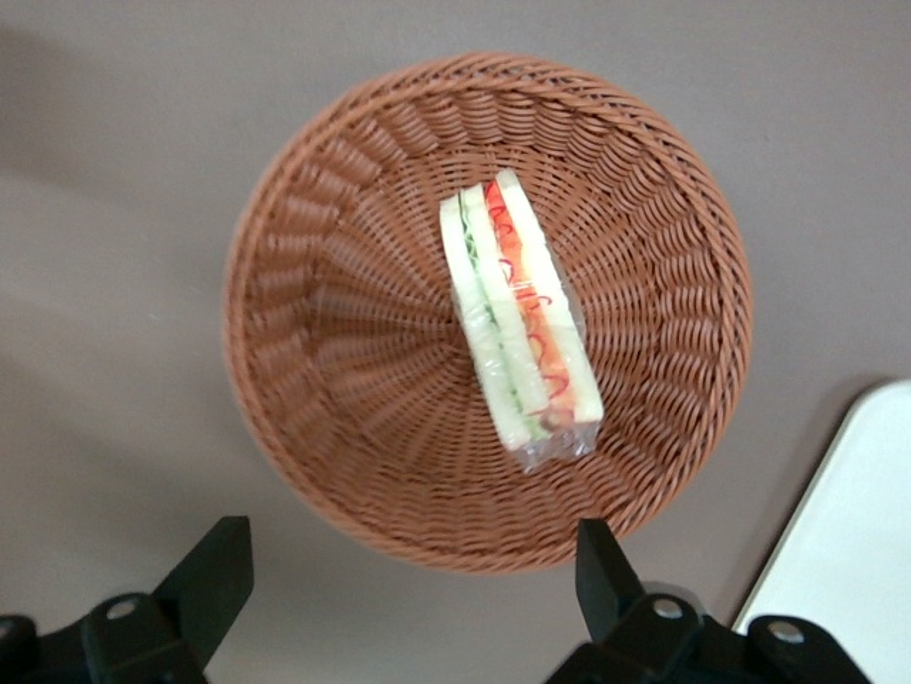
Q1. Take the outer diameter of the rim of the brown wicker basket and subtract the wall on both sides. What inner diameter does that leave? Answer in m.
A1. 0.274 m

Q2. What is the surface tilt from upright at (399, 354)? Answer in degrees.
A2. 87 degrees

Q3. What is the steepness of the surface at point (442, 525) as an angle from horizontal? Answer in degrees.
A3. 56 degrees

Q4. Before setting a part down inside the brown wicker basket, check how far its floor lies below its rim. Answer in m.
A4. 0.047 m

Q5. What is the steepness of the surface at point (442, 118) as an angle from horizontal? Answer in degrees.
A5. 61 degrees

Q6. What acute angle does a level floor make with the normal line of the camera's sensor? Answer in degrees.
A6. 77 degrees

